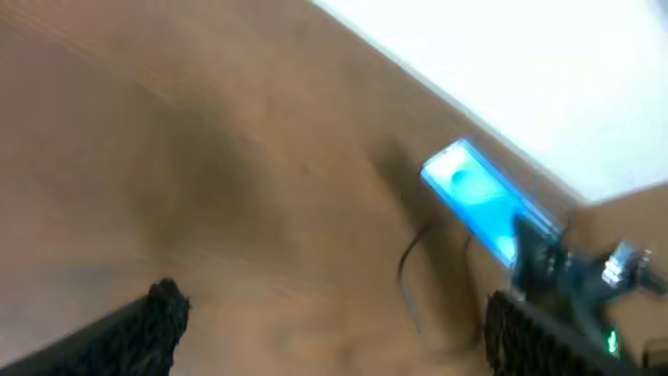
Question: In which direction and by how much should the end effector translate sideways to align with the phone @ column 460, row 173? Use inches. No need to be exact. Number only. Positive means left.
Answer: -6

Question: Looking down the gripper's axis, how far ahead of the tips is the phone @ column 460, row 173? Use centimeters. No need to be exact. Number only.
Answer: 29

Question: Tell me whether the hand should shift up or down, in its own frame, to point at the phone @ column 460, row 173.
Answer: down

